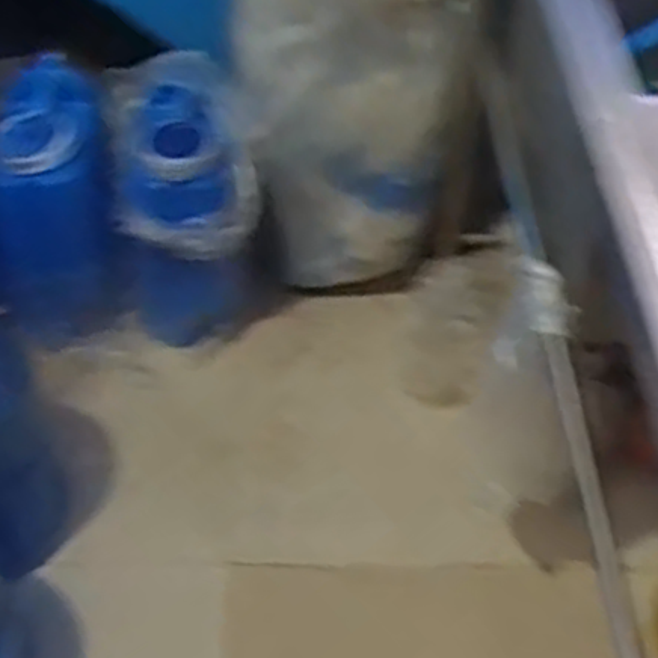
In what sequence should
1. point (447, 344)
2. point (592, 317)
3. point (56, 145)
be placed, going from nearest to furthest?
point (592, 317)
point (56, 145)
point (447, 344)

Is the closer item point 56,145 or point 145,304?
point 56,145

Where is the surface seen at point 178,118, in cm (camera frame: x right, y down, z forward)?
(-22.5, -31.5, 156.9)

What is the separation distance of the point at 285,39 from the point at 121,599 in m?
0.87

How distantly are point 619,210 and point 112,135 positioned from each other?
3.473 feet

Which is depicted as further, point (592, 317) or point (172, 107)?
point (172, 107)

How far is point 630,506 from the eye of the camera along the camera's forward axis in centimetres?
161.1

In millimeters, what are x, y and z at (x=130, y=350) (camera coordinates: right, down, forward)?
(-339, 38, 1764)

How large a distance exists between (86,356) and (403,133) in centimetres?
63.7

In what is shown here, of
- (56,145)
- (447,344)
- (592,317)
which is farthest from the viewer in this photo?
(447,344)

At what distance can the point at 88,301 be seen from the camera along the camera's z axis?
178.8cm

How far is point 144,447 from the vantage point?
5.789 feet

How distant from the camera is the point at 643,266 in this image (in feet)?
2.59

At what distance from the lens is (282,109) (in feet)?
5.13

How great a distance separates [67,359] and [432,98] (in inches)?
28.50

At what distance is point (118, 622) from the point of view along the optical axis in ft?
5.13

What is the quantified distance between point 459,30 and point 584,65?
55.2cm

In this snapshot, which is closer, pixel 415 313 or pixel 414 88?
pixel 414 88

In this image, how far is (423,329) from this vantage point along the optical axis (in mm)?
1757

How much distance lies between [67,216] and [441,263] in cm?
62.7

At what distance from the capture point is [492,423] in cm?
165.2

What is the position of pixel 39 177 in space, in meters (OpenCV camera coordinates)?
(-0.433, -0.227, 1.561)

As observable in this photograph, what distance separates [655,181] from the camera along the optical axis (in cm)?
92.2
